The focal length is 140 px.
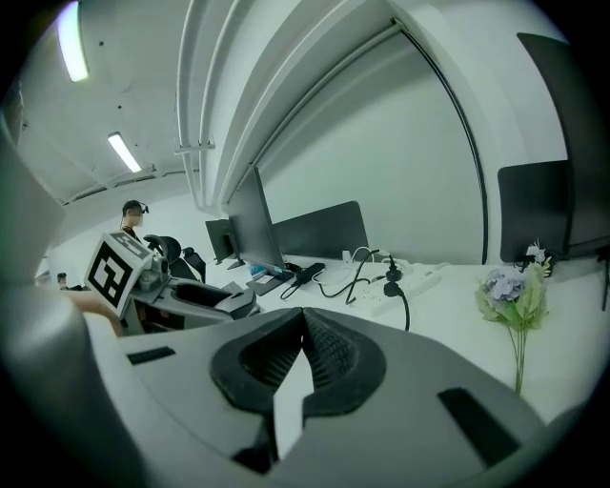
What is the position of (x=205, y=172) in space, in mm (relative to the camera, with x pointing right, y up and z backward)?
(-1415, 954, -1711)

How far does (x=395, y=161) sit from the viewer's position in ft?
1.773

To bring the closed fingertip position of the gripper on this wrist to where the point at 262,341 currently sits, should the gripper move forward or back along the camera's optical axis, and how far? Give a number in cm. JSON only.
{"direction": "back", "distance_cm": 4.2}

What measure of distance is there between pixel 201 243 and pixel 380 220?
3.845m

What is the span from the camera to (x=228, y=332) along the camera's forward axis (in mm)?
65

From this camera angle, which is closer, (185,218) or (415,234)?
(415,234)

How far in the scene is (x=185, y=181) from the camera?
2.973 m

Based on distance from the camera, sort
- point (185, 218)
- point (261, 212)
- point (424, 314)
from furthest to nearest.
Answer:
point (185, 218)
point (261, 212)
point (424, 314)

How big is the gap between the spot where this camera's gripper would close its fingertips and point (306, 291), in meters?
0.405

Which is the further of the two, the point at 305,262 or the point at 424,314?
the point at 305,262

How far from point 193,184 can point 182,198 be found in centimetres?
166.0

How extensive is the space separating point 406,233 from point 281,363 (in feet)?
2.443

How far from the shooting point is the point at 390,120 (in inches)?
18.65

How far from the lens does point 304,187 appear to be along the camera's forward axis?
1.044 meters

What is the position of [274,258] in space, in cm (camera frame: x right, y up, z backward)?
(-9.0, -5.7, -42.7)

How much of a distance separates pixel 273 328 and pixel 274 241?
0.348 meters

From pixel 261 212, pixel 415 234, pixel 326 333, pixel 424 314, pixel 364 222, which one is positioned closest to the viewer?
pixel 326 333

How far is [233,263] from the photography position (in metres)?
1.299

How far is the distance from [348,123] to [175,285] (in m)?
0.917

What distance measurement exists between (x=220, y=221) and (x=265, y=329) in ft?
4.190

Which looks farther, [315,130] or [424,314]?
[315,130]

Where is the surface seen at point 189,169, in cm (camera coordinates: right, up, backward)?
(-147.1, 90.1, -143.8)

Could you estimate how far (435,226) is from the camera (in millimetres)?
501

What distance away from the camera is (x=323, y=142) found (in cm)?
77.9

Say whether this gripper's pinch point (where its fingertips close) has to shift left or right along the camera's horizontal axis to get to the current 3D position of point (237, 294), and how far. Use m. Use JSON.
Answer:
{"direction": "left", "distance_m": 0.088}

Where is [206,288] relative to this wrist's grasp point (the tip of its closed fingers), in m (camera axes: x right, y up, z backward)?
(-0.155, -0.027, -0.097)

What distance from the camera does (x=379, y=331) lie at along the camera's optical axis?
0.223ft
